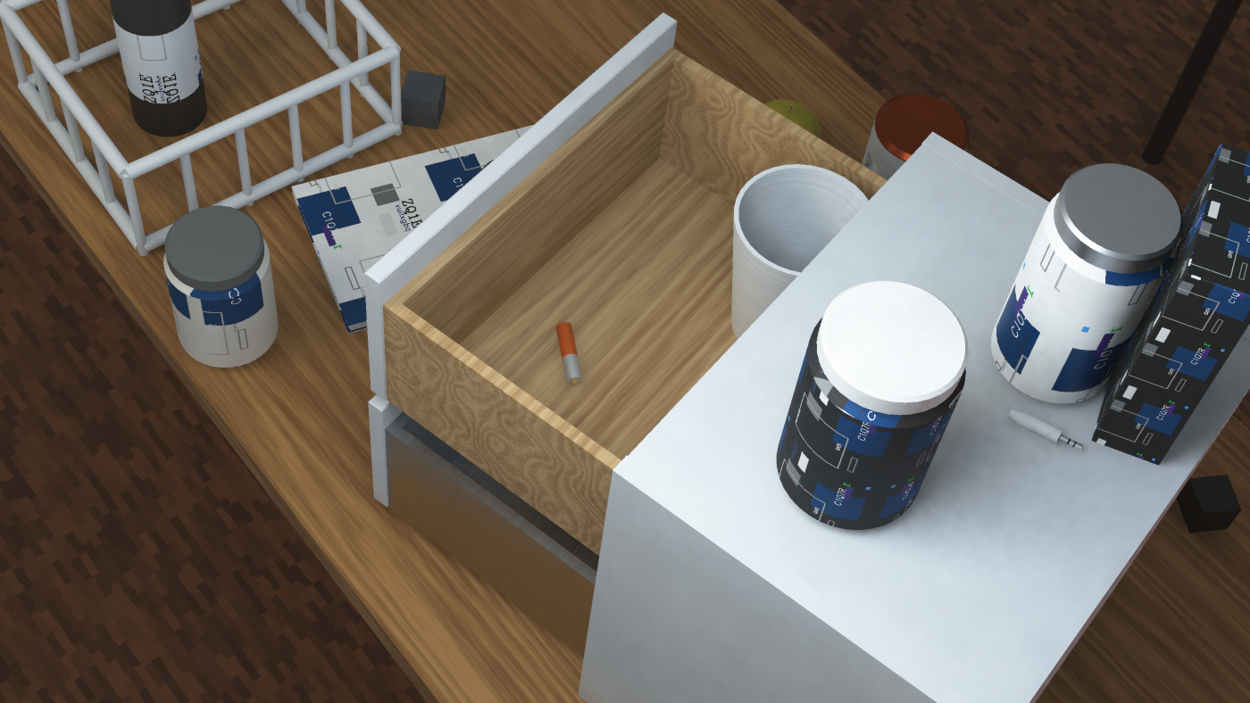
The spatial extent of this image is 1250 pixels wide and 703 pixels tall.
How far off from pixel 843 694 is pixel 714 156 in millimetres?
425

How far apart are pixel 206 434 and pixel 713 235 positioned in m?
1.025

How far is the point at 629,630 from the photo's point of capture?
1.082 meters

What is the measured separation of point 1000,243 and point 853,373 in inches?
10.26

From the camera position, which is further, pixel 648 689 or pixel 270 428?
pixel 270 428

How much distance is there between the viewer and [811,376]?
87.9 centimetres

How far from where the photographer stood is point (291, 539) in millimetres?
2016

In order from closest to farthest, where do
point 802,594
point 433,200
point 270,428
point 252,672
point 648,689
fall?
point 802,594
point 648,689
point 270,428
point 433,200
point 252,672

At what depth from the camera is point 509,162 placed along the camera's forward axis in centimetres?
109.8

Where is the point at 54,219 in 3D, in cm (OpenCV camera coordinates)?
(-71.7, -16.6, 224.3)

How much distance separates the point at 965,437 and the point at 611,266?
317 millimetres

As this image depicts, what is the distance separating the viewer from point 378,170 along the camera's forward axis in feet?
4.712

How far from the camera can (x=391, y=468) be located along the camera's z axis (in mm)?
1211

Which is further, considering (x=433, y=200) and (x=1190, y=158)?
(x=1190, y=158)

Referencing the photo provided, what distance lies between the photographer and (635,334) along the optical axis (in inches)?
46.64

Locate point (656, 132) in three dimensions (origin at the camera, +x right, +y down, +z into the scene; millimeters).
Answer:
(22, -153, 1243)

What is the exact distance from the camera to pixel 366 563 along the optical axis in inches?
49.07
